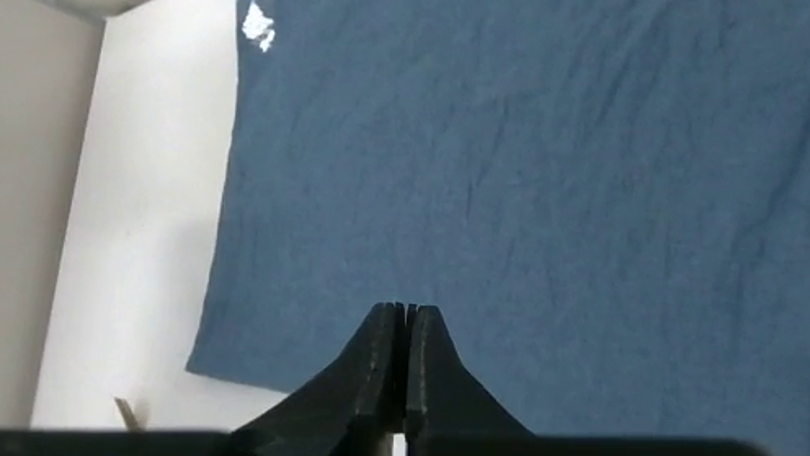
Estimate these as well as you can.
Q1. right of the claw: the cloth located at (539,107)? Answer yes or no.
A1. yes

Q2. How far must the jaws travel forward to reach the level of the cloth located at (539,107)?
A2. 227 mm

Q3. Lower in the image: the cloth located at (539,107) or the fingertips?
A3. the fingertips

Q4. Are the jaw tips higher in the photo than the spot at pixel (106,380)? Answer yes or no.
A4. yes

